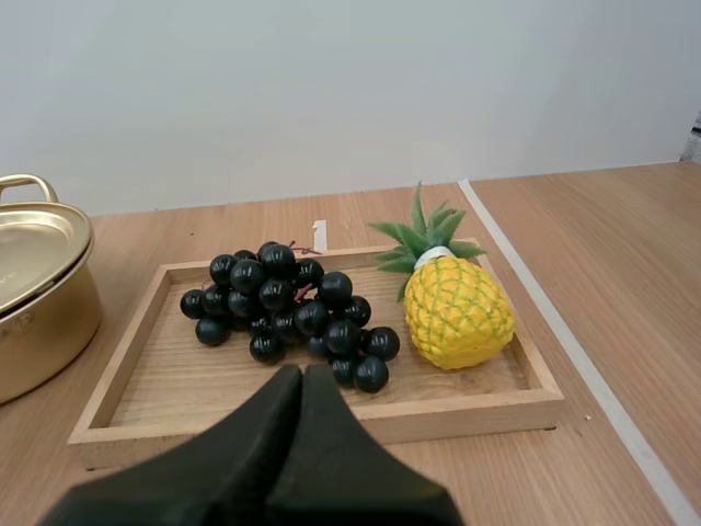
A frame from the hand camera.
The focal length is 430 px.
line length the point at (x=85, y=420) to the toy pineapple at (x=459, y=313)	8.3 inches
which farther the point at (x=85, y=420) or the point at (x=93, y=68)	the point at (x=93, y=68)
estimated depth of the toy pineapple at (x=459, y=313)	9.0 inches
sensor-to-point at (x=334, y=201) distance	18.4 inches
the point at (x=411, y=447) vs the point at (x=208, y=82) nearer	the point at (x=411, y=447)
